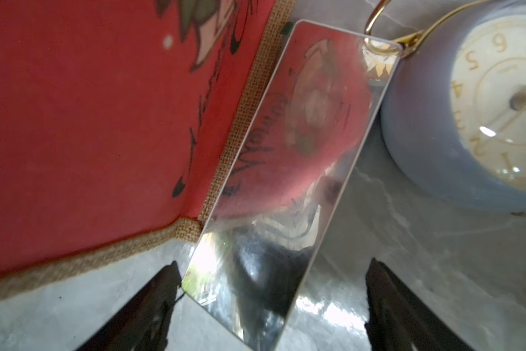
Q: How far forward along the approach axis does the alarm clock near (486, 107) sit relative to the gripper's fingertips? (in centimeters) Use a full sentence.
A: To be level with the alarm clock near (486, 107), the gripper must still advance 2.9 cm.
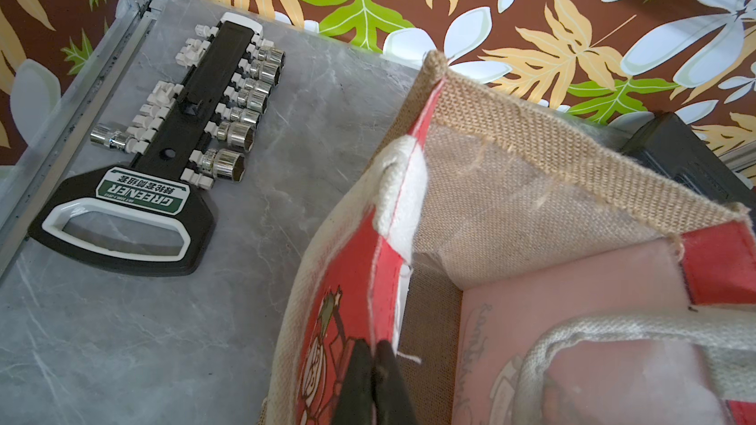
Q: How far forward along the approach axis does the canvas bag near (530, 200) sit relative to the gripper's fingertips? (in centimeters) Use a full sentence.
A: To be level with the canvas bag near (530, 200), the gripper must still advance 10.1 cm.
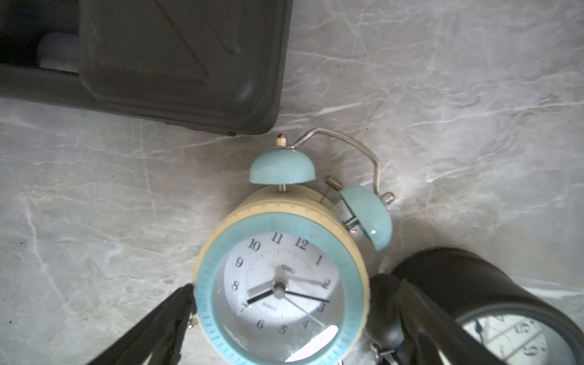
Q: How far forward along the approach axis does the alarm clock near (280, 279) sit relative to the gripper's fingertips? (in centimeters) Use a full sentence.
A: To be level with the alarm clock near (280, 279), the gripper must still advance 0.8 cm.
